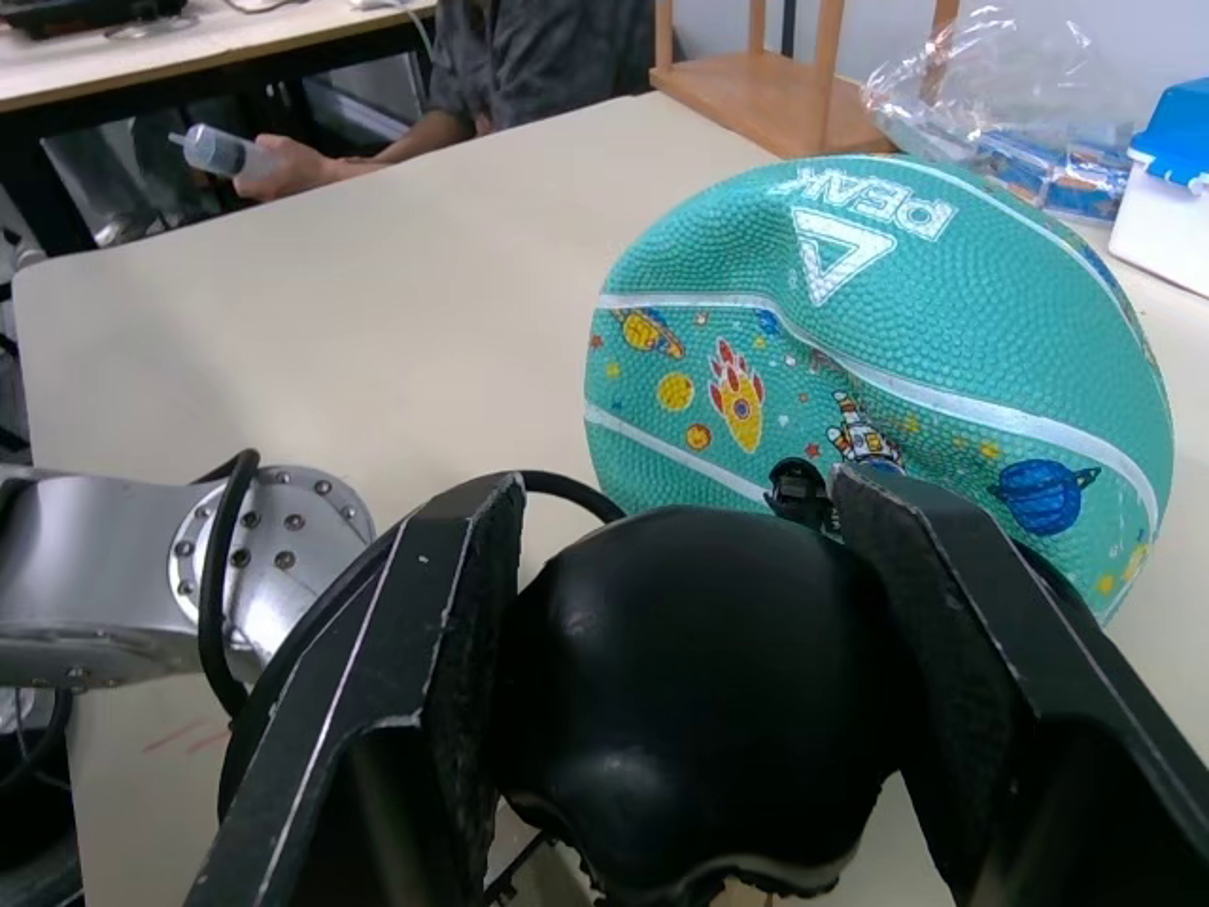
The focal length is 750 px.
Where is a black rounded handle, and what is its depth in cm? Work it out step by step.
Position in the image: (701, 688)
Opposite edges: (495, 707), (919, 707)
Apparent size = 919 - 495 = 424 px
Physical size ≈ 4.2 cm
Distance = focal length * physical size / apparent size = 750 * 4.2 / 424 = 7.4 cm
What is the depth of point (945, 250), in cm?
17.4
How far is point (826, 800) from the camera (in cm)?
6.6
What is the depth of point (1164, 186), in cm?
43.2
